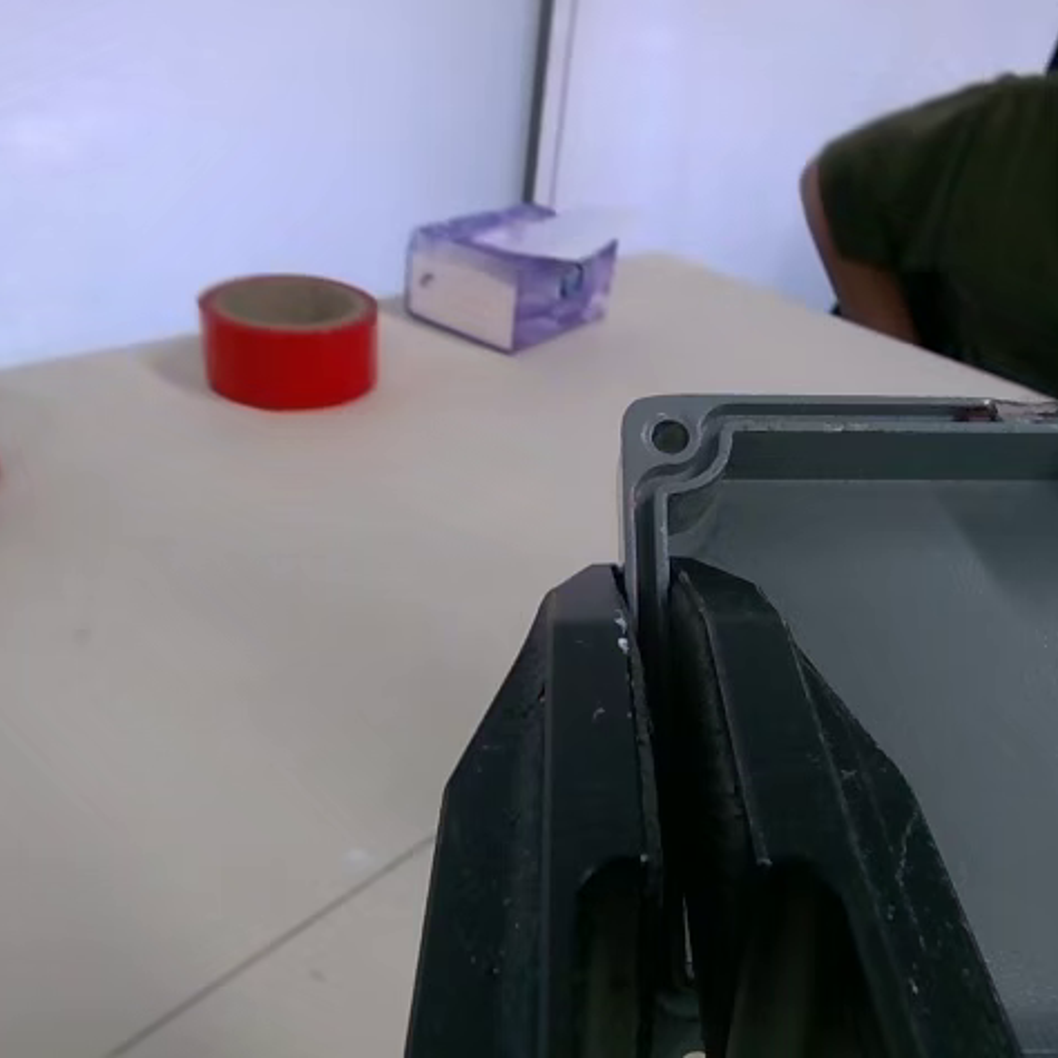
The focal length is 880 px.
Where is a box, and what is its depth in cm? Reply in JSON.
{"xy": [507, 277], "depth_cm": 56.1}
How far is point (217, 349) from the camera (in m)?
0.478
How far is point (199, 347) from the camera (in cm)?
53.9
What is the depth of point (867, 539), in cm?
10.7
